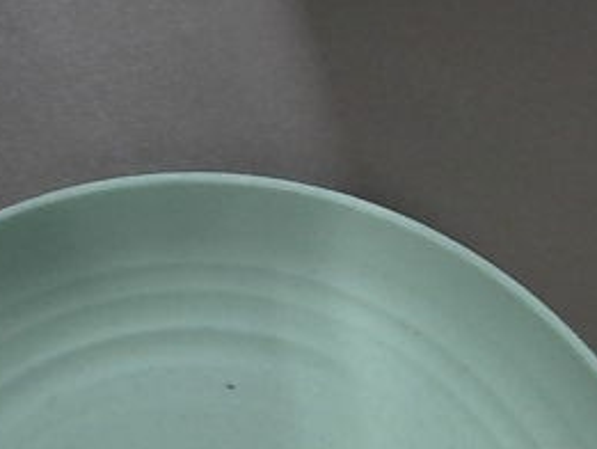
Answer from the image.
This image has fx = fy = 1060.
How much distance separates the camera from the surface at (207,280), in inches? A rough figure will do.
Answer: Estimated at 10in.
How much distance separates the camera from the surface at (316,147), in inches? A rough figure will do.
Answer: Estimated at 11in.
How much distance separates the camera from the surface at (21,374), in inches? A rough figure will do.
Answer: Estimated at 10in.
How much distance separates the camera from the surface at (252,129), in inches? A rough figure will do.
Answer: Estimated at 11in.
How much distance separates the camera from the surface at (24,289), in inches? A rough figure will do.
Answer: Estimated at 10in.
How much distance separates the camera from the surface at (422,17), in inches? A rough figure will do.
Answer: Estimated at 12in.
